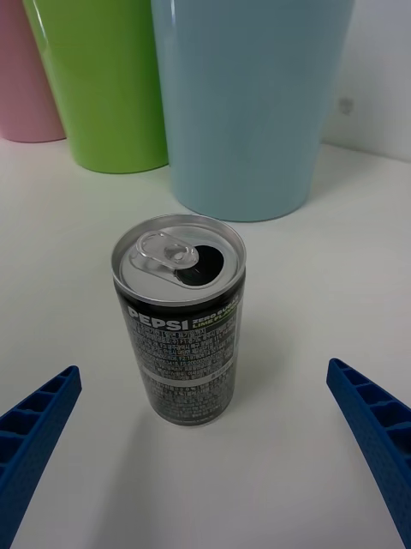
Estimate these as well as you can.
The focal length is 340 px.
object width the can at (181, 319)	4.7 centimeters
